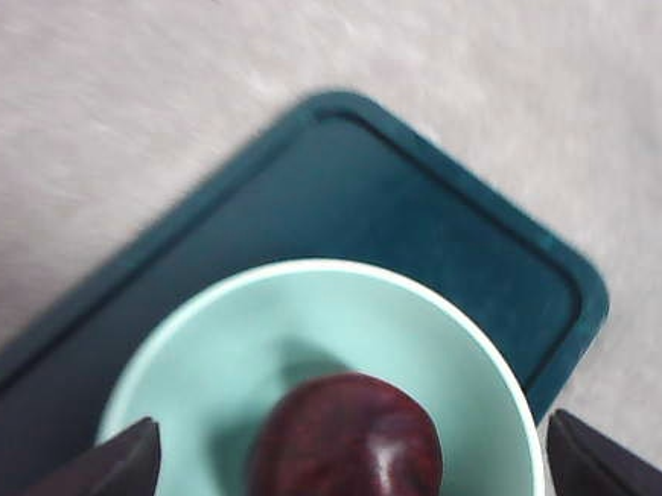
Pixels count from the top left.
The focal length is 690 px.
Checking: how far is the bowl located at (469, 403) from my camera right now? I'd say 0.220 m.
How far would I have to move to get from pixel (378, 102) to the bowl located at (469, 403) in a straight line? Around 0.163 m.
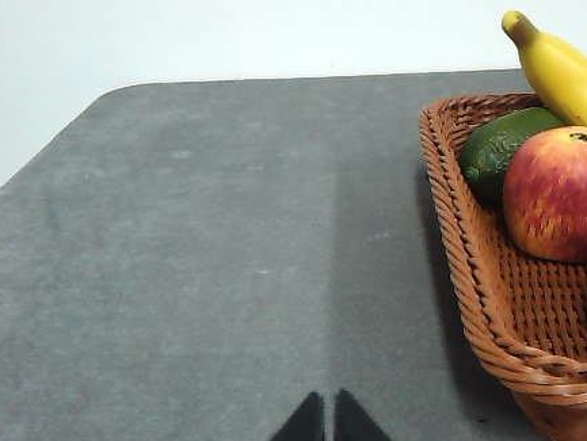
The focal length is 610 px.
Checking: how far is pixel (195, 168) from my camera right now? I'd say 0.515 m.
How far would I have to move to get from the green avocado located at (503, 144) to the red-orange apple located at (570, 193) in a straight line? Around 0.076 m.
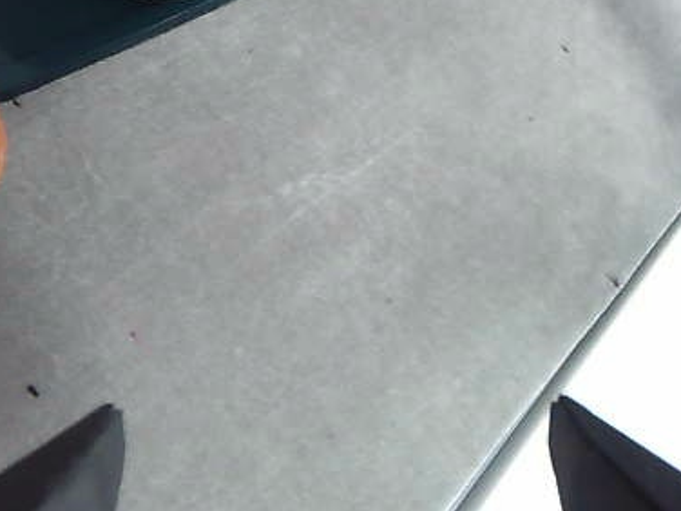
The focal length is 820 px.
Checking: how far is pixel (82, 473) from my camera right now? I'd say 0.105 m.
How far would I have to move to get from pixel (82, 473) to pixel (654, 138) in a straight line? Around 0.514 m.
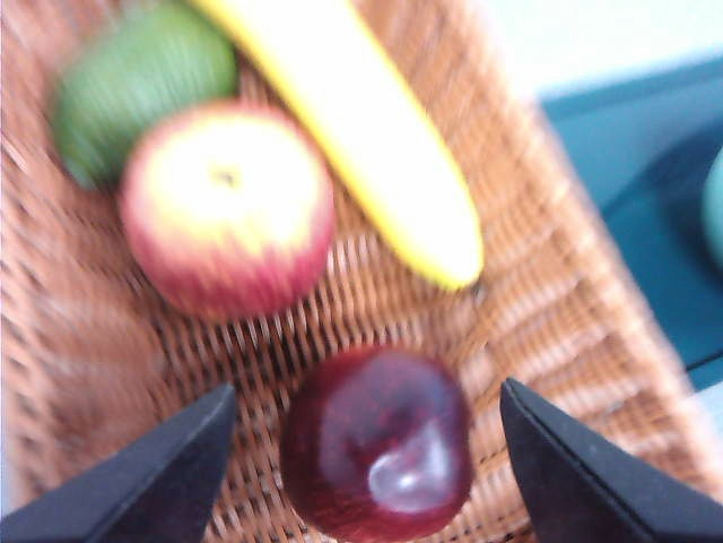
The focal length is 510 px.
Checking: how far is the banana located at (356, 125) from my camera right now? I'd say 0.193 m.
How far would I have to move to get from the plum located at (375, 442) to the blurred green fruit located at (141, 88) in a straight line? Around 0.146 m.
